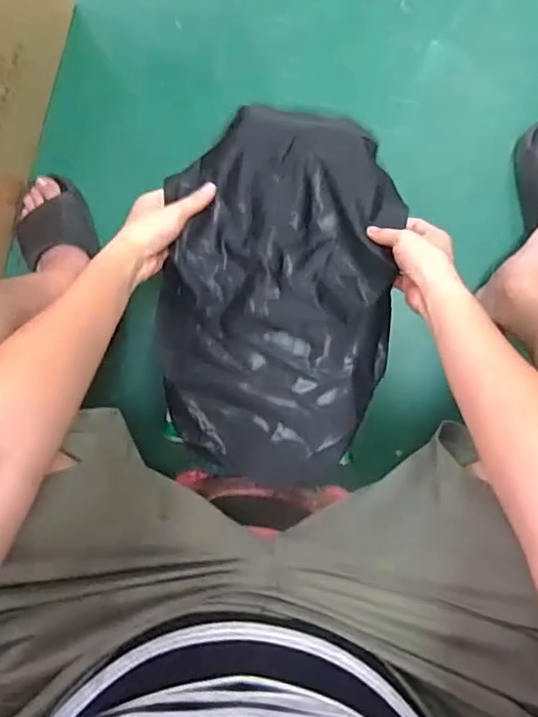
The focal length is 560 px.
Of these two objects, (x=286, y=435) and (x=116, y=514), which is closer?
(x=116, y=514)

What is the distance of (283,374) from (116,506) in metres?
0.24

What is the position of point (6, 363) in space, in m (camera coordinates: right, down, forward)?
(-0.202, 0.002, 0.437)

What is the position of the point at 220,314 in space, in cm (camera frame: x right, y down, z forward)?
(-6.0, -5.7, 68.7)

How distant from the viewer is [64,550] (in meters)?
0.52

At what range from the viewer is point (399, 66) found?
0.87 metres

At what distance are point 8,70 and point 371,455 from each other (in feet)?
2.61

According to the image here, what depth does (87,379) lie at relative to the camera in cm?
50.4

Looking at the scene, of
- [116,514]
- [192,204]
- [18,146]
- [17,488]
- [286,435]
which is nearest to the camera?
[17,488]

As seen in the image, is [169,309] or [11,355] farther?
[169,309]

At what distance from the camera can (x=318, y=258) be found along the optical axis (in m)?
0.67

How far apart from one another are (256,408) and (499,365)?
1.011 feet

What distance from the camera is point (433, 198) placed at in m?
0.90

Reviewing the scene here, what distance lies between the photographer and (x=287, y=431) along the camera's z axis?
0.70 meters

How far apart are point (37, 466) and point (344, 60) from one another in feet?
2.63

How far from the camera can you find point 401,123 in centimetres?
88.6

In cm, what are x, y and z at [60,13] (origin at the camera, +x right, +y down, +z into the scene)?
(-34.0, -56.1, 84.3)

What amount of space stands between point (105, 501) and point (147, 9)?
0.84m

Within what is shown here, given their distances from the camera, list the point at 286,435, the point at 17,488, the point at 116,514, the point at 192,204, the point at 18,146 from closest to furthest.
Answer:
the point at 17,488 < the point at 116,514 < the point at 192,204 < the point at 286,435 < the point at 18,146

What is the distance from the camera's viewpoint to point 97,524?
0.54 metres

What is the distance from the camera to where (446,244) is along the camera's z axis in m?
0.61

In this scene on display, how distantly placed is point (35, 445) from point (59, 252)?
49.2 cm

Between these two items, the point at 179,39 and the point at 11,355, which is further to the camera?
the point at 179,39
